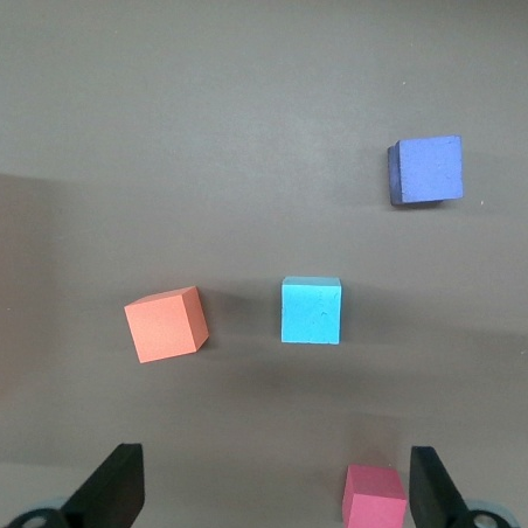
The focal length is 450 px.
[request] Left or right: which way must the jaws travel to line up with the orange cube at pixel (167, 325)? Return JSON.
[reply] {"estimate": "left"}
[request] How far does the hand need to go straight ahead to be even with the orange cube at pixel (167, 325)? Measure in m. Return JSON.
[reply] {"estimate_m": 0.283}
